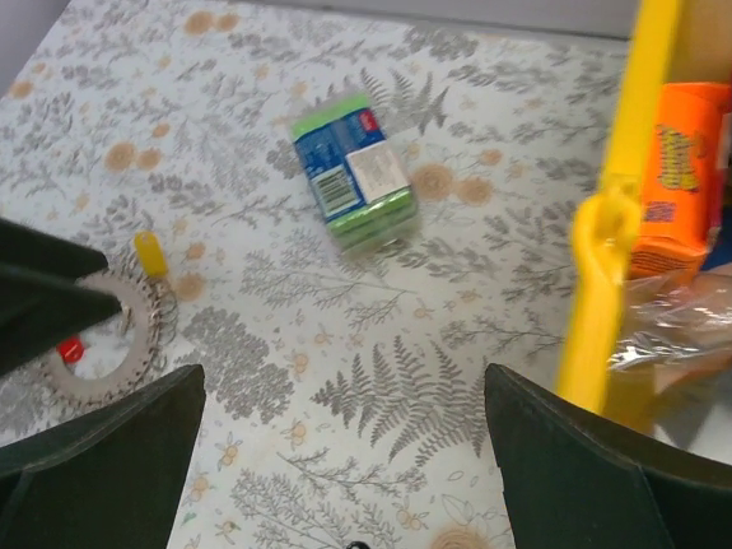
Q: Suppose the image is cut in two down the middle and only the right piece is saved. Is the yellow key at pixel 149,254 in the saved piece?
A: no
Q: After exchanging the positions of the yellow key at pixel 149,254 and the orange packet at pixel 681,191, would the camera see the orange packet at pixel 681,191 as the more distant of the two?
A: yes
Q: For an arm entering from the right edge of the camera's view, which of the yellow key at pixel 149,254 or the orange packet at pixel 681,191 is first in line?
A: the orange packet
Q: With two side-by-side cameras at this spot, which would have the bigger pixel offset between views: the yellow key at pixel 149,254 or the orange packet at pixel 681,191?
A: the orange packet
